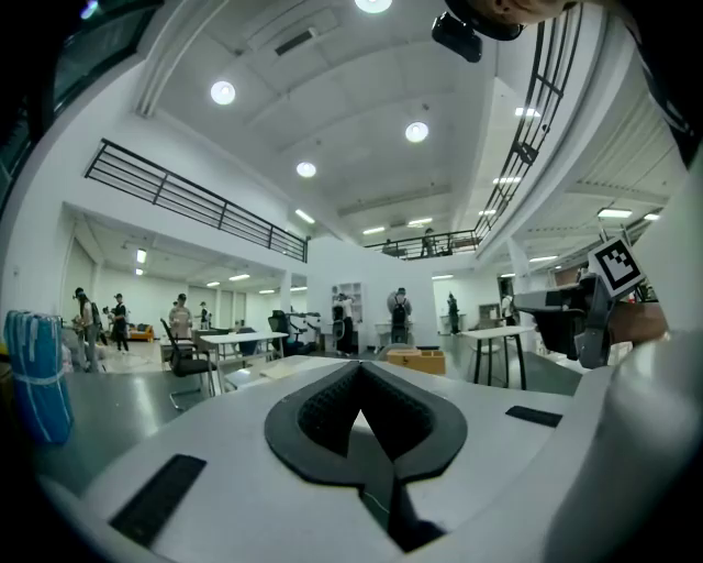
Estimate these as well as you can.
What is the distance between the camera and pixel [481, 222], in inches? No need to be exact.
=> Around 201 in.
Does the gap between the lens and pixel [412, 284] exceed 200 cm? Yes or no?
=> Yes.
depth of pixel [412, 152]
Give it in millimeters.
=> Around 4623 mm.
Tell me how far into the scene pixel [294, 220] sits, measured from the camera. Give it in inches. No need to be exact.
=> 283 in or so.
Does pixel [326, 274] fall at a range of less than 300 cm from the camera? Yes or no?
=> No.
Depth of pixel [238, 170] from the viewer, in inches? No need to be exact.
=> Looks like 138 in.
